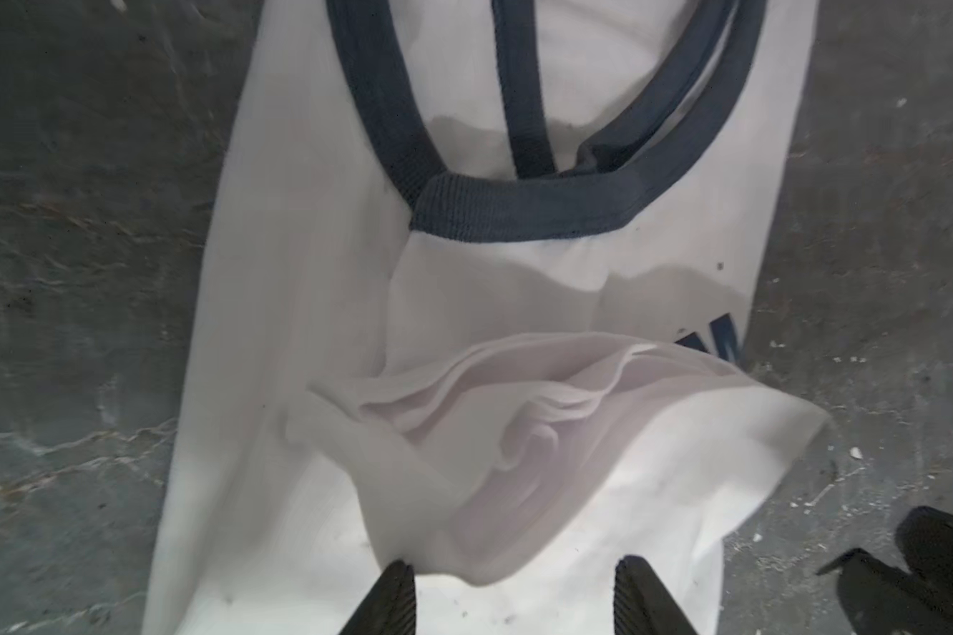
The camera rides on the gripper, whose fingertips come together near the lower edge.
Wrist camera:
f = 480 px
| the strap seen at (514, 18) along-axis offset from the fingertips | 5.1 inches |
